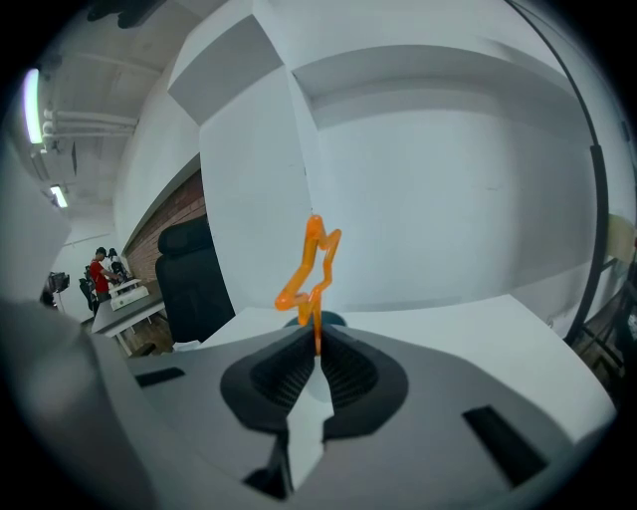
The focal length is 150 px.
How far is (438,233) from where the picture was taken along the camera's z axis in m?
0.405

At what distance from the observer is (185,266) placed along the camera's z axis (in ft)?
1.914

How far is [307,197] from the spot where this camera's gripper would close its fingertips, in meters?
0.289

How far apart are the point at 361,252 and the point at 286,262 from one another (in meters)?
0.259

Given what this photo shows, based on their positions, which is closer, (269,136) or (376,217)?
(269,136)

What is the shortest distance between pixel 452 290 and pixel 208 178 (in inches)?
37.31

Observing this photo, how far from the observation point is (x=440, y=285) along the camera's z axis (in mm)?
436

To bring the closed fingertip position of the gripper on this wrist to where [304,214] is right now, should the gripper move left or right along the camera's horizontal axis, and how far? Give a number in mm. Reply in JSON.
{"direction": "left", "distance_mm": 26}

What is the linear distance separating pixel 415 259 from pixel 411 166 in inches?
11.72

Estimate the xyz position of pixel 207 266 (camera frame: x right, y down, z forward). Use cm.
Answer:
(-50.6, 6.3, 59.6)

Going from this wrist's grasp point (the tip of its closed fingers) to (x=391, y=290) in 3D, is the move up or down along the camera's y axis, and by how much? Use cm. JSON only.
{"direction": "down", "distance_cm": 8.2}

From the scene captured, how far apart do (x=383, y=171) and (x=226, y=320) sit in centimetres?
85.4

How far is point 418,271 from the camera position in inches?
17.84

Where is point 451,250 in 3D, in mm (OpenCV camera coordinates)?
(440, -7, 401)

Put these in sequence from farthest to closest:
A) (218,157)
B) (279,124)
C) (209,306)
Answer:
(209,306)
(218,157)
(279,124)

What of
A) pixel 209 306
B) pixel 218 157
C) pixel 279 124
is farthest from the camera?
pixel 209 306

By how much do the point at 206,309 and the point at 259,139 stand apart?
2.345ft

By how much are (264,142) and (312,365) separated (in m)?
0.460

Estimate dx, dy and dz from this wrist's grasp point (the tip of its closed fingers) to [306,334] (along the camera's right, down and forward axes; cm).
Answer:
(-0.1, 0.1, -1.4)

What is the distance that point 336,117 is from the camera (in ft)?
1.341

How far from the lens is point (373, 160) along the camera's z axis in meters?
0.417

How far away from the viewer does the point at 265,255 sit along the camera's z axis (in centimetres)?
41.1

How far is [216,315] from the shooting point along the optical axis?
1.914 feet

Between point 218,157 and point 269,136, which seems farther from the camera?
point 218,157

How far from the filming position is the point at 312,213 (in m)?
0.337

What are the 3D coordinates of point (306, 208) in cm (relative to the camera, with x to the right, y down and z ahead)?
(-2.8, -10.2, 34.0)

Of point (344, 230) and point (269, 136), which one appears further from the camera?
point (344, 230)
